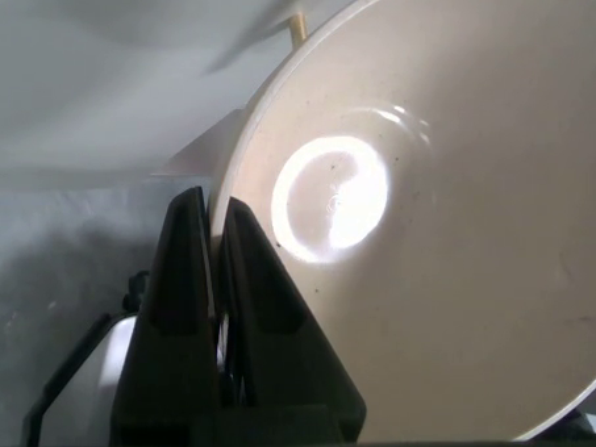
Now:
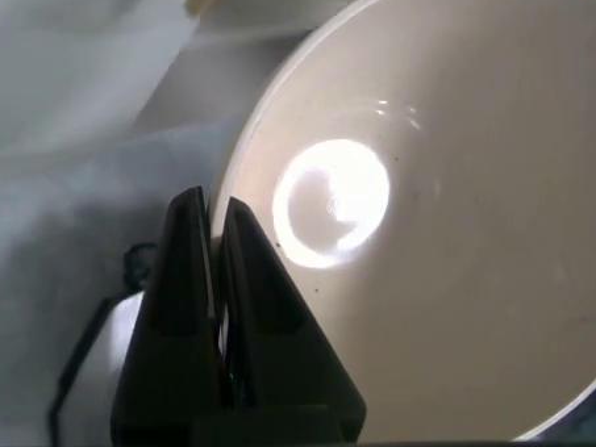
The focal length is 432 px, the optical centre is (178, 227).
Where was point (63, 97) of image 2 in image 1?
[125, 129]
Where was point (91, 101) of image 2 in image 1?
[143, 137]
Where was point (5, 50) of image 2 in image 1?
[111, 83]
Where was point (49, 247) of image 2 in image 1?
[50, 262]
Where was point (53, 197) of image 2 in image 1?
[64, 216]
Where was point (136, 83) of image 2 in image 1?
[185, 129]
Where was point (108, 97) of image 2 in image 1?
[158, 137]
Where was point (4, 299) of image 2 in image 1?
out of view
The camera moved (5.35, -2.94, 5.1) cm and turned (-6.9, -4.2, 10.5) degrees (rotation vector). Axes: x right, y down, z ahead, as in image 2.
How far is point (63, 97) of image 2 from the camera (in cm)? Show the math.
Same point in image 1: (125, 129)
Lens distortion: small
Corrected for the turn = (125, 129) rotated by (6.9, 4.2, -10.5) degrees = (133, 83)
Shift in x = 133 - 63 = 70 px
Pixels from centre = 133 - 178 = -45 px
Depth = (focal length * move right - pixels from centre * move ahead) / shift = (432 * 5.35 - (-45) * 5.1) / 70 = (2311.2 - (-229.5)) / 70 = 2540.7 / 70 = 36.3 cm
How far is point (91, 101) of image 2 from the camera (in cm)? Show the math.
Same point in image 1: (143, 137)
Lens distortion: small
Corrected for the turn = (143, 137) rotated by (6.9, 4.2, -10.5) degrees = (153, 87)
Shift in x = 153 - 91 = 62 px
Pixels from centre = 153 - 178 = -25 px
Depth = (focal length * move right - pixels from centre * move ahead) / shift = (432 * 5.35 - (-25) * 5.1) / 62 = (2311.2 - (-127.5)) / 62 = 2438.7 / 62 = 39.3 cm
